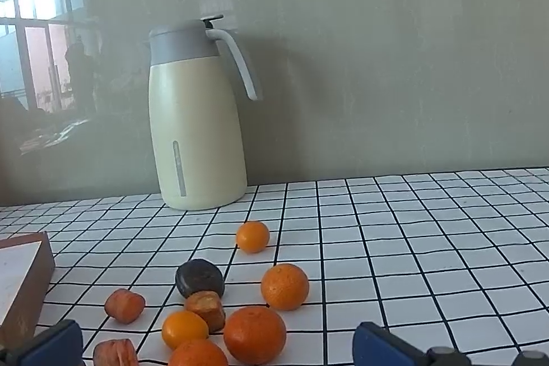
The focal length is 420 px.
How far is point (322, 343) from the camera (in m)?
0.291
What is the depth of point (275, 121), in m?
0.678
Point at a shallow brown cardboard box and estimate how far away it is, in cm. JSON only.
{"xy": [19, 324], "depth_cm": 31.4}
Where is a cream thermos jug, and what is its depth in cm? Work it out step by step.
Location: (196, 134)
Edges: (197, 20), (211, 207)
Size in the image = sqrt((211 - 197)^2 + (207 - 20)^2) = 188 px
True size ≈ 26.9 cm
Depth = focal length * true size / size in the image = 420 * 26.9 / 188 = 60.1 cm
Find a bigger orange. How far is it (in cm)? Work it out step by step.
Location: (283, 286)
Edges: (260, 287), (308, 287)
Size in the image = 308 - 260 = 48 px
True size ≈ 3.9 cm
Depth = focal length * true size / size in the image = 420 * 3.9 / 48 = 34.1 cm
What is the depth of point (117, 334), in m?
0.340
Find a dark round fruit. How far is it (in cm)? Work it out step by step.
Location: (196, 276)
Edges: (175, 278), (223, 277)
Size in the image = sqrt((223 - 175)^2 + (278 - 277)^2) = 48 px
True size ≈ 4.2 cm
Depth = focal length * true size / size in the image = 420 * 4.2 / 48 = 36.8 cm
